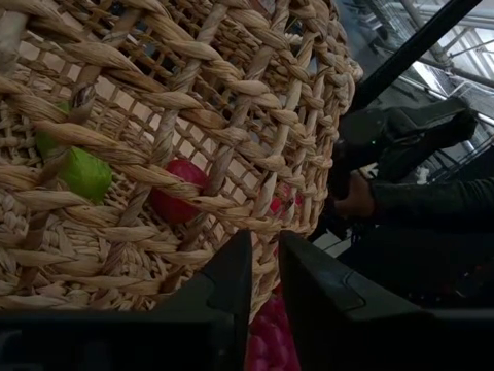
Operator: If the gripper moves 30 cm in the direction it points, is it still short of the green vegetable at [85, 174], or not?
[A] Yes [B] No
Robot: [B] No
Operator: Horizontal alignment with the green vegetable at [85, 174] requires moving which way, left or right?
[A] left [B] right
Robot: [A] left
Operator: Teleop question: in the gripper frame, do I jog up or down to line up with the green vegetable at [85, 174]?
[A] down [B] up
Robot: [A] down
